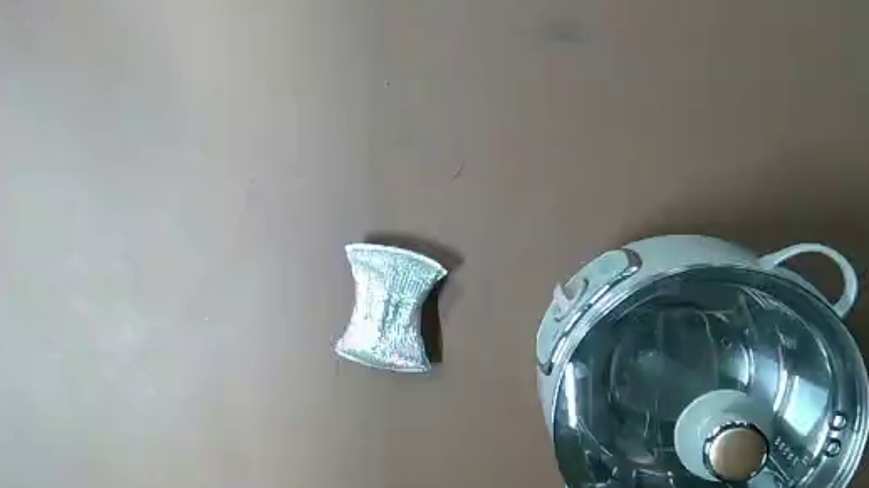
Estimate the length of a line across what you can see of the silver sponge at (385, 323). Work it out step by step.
True size ≈ 11.5 cm
Opposite edges: (378, 367), (398, 248)
Size in the image = √((398 - 378)² + (367 - 248)²) = 121 px
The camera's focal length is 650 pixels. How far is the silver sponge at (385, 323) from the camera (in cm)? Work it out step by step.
Depth = focal length · true size / size in the image = 650 · 11.5 / 121 = 61.8 cm
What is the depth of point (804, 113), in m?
0.567
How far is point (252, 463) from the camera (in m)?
0.649
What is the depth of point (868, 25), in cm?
55.2
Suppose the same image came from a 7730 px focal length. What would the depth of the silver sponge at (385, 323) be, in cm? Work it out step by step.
Depth = focal length · true size / size in the image = 7730 · 11.5 / 121 = 734.7 cm
